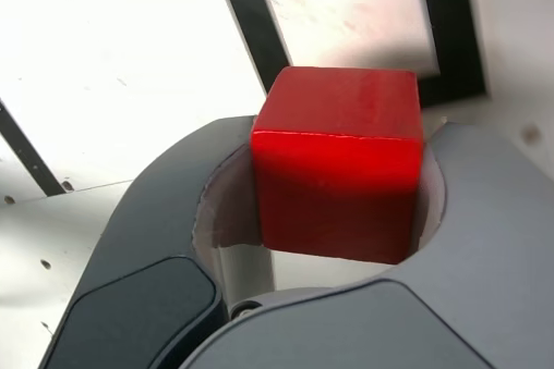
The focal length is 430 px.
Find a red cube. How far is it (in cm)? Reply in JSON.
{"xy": [337, 133], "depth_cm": 9.5}
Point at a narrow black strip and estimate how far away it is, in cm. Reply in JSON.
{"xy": [8, 133], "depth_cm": 28.0}
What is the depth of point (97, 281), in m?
0.073
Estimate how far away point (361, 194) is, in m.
0.101
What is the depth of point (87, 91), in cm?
24.3
